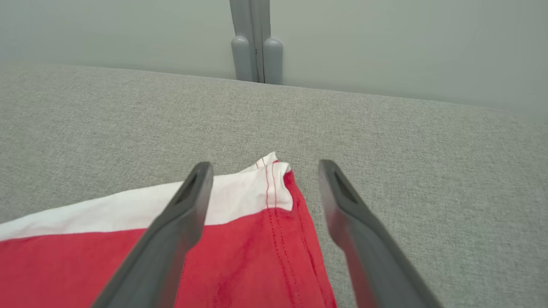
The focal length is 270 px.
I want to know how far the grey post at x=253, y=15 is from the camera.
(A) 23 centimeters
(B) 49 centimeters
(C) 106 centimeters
B
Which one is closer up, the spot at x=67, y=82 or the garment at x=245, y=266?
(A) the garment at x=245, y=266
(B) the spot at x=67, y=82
A
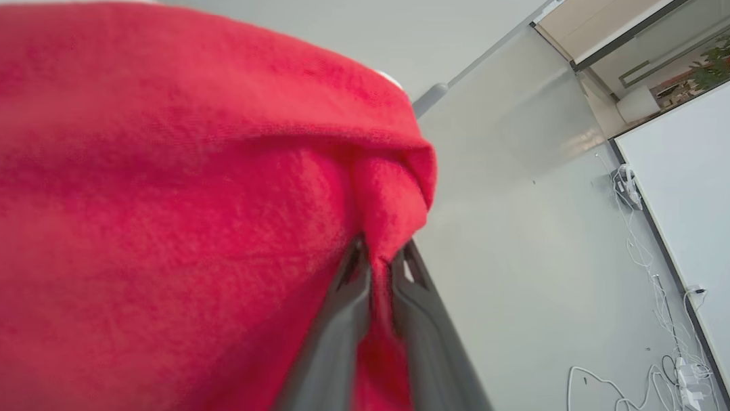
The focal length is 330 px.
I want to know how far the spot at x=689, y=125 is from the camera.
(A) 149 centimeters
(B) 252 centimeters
B
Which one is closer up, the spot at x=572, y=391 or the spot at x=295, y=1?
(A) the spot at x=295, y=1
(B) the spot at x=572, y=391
A
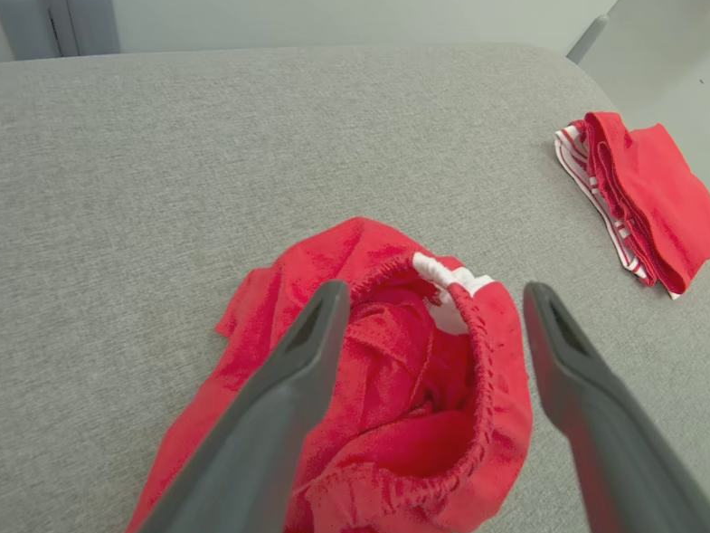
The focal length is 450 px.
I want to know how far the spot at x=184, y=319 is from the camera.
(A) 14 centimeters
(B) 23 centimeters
B
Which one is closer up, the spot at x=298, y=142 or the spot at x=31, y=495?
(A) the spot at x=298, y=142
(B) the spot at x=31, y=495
B
